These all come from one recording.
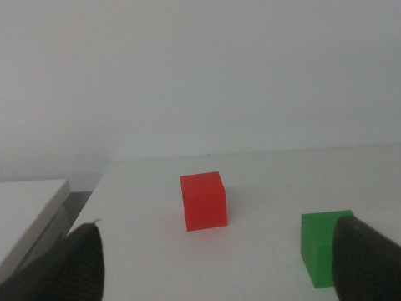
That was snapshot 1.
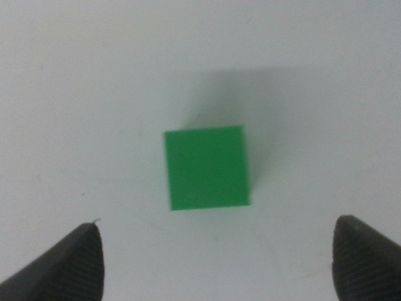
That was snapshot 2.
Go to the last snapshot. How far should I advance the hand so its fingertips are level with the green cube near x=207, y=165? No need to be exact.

10 cm

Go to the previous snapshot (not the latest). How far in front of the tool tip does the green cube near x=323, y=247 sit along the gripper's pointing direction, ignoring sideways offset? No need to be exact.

17 cm

